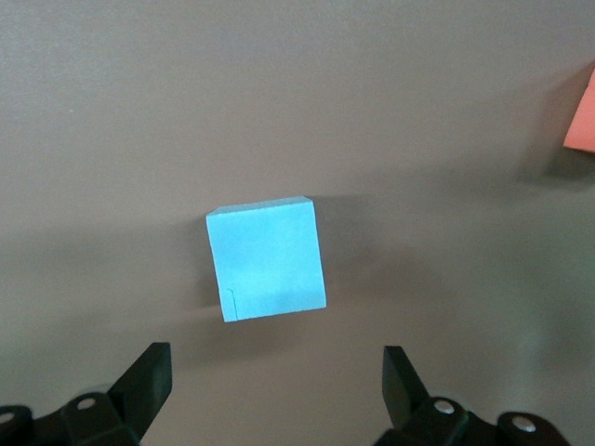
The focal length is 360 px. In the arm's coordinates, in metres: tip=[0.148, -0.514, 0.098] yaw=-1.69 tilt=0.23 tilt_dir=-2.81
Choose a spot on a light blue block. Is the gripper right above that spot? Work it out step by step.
Light blue block: at (265, 250)
Going straight down, the gripper lands at: (274, 317)
Offset right in the picture ≈ -0.003 m
Offset up in the picture ≈ 0.040 m
Picture right, in the arm's axes = (cos(yaw), sin(yaw)) = (cos(-1.69), sin(-1.69)) = (-0.119, -0.993)
Picture up, in the arm's axes = (-sin(yaw), cos(yaw)) = (0.993, -0.119)
Move = offset right · picture right + offset up · picture up = -0.003 · (-0.119, -0.993) + 0.040 · (0.993, -0.119) = (0.040, -0.002) m
Goal = tip + move = (0.148, -0.514) + (0.040, -0.002) = (0.188, -0.516) m
Length of the move = √(0.040² + (-0.002)²) = 0.040 m
Lined up (within 0.02 m)? 0.040 ≥ 0.02, so no
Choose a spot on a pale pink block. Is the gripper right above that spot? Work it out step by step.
Pale pink block: at (581, 132)
Going straight down, the gripper lands at: (274, 317)
Offset right in the picture ≈ 0.223 m
Offset up in the picture ≈ 0.093 m
Picture right, in the arm's axes = (cos(yaw), sin(yaw)) = (cos(-1.69), sin(-1.69)) = (-0.119, -0.993)
Picture up, in the arm's axes = (-sin(yaw), cos(yaw)) = (0.993, -0.119)
Move = offset right · picture right + offset up · picture up = 0.223 · (-0.119, -0.993) + 0.093 · (0.993, -0.119) = (0.066, -0.233) m
Goal = tip + move = (0.148, -0.514) + (0.066, -0.233) = (0.214, -0.747) m
Length of the move = √(0.066² + (-0.233)²) = 0.242 m
Lined up (within 0.02 m)? 0.242 ≥ 0.02, so no
